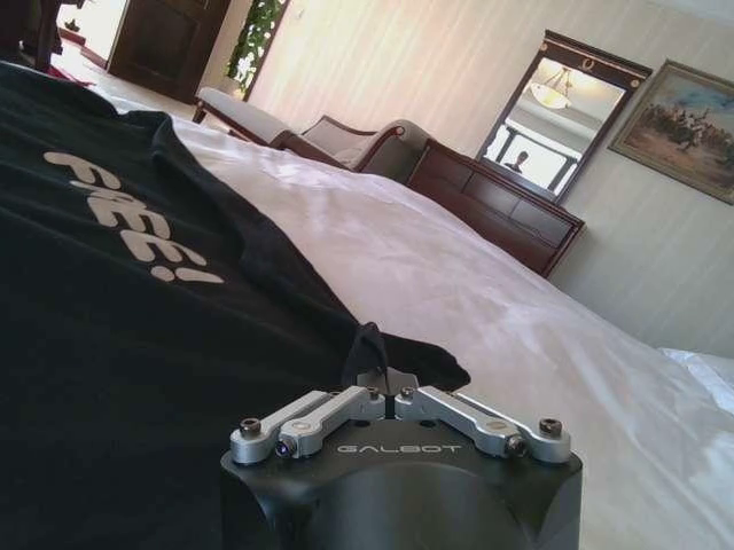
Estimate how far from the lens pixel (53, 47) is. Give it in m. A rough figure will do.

3.0 m.

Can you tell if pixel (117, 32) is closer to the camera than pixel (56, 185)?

No.

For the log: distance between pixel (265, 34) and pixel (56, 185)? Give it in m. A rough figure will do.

4.7 m.

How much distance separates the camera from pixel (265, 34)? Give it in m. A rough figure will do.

4.4 m.

